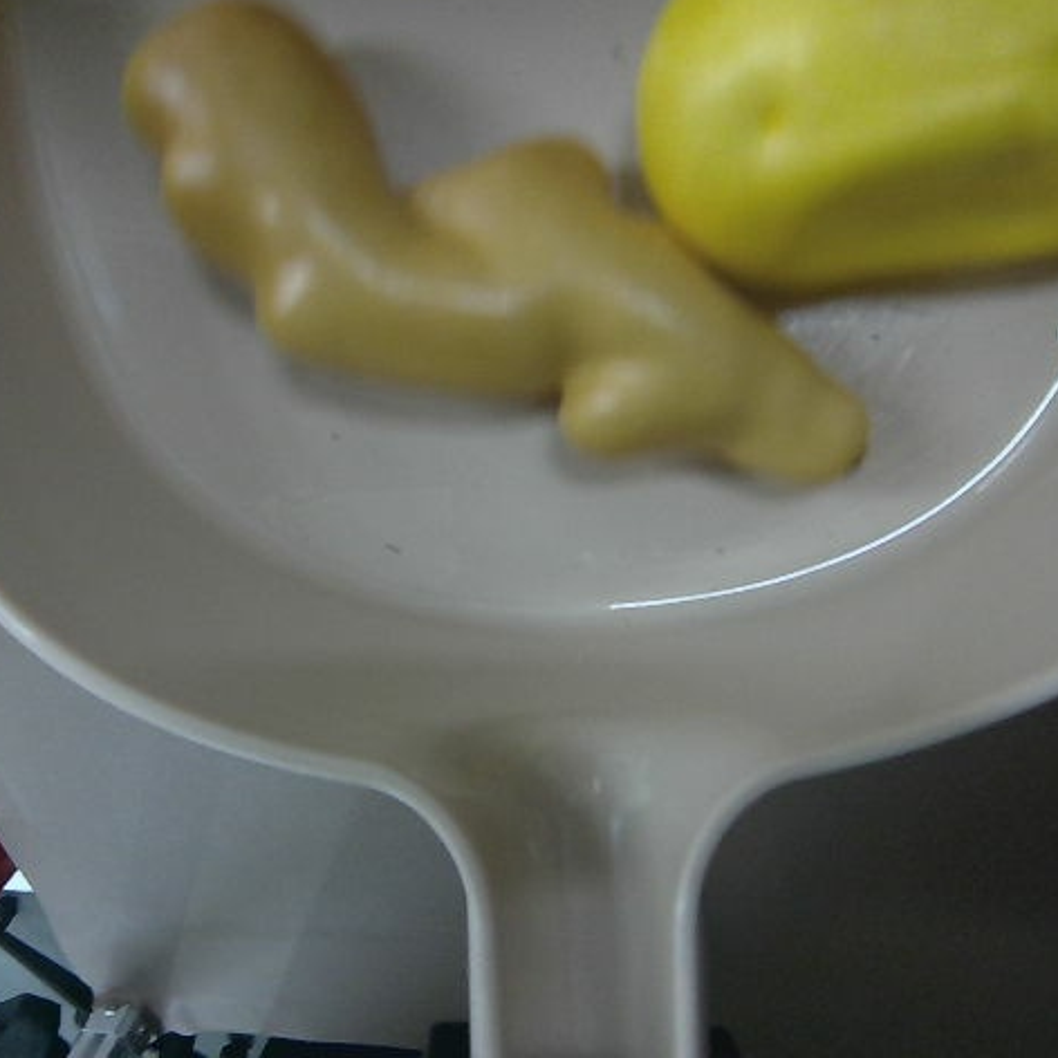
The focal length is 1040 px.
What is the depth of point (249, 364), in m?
0.20
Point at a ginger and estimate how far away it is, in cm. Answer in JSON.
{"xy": [503, 279], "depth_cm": 16.6}
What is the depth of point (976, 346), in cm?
18.0
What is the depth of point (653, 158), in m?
0.16
